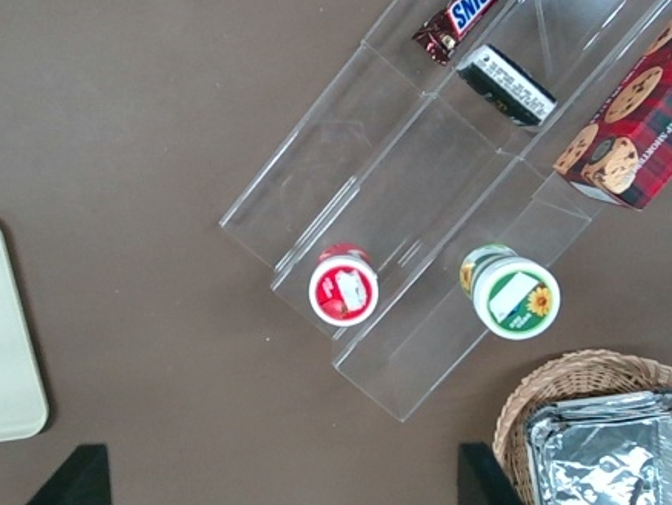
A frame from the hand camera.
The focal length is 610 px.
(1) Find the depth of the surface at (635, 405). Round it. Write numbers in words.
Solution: Sixty centimetres.
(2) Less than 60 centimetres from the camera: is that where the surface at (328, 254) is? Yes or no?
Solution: Yes.
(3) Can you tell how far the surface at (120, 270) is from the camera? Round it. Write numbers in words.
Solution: Sixty-five centimetres.
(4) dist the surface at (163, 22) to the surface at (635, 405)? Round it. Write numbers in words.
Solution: Fifty-nine centimetres.
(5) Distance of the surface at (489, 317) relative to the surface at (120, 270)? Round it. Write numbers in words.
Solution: Forty-one centimetres.
